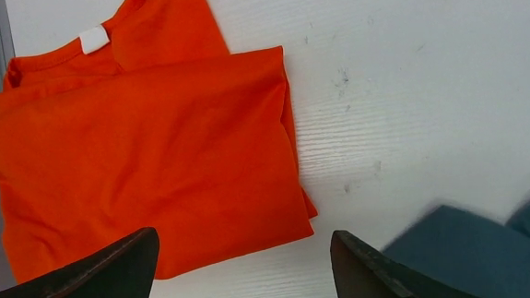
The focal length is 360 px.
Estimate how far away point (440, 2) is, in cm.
26.5
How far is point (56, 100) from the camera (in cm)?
28.5
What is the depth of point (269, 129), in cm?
27.1
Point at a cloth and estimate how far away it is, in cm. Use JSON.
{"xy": [159, 129], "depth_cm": 27.8}
